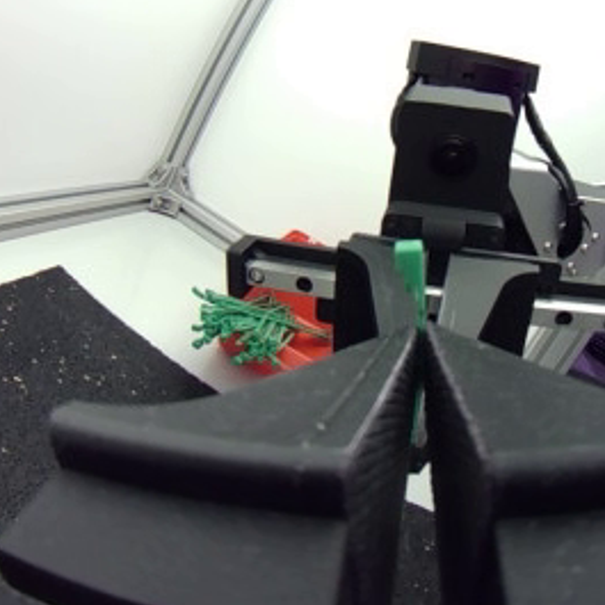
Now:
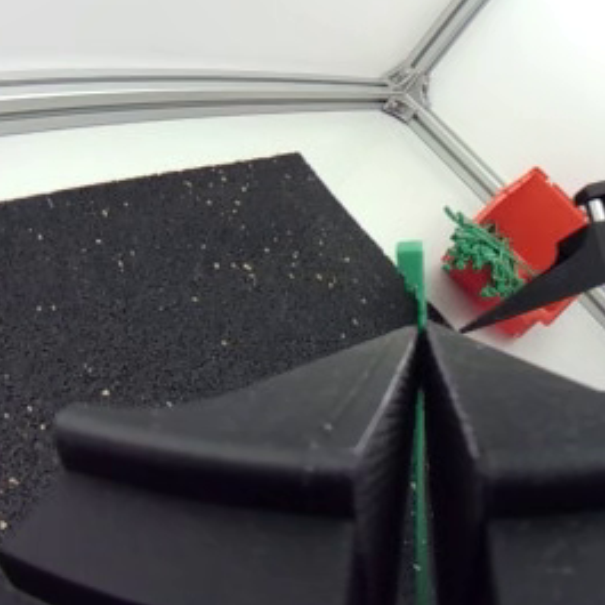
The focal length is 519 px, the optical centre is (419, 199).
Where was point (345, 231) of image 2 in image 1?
[110, 331]
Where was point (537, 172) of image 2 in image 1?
[297, 234]
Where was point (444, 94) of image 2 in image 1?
[204, 181]
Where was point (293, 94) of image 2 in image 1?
[51, 210]
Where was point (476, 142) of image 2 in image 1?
[244, 220]
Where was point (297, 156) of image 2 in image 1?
[59, 269]
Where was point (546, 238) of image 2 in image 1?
hidden
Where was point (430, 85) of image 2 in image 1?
[190, 175]
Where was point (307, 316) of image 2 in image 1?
hidden
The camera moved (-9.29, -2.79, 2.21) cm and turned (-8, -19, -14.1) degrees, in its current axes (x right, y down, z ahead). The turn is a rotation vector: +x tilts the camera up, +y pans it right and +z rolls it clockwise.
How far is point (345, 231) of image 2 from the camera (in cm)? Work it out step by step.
Match in image 1: (110, 331)
Lens distortion: too large to triangulate
Depth by eye ≈ 52.9 cm
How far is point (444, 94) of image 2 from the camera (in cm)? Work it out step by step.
Match in image 1: (204, 181)
Lens distortion: too large to triangulate
Depth by eye ≈ 90.3 cm
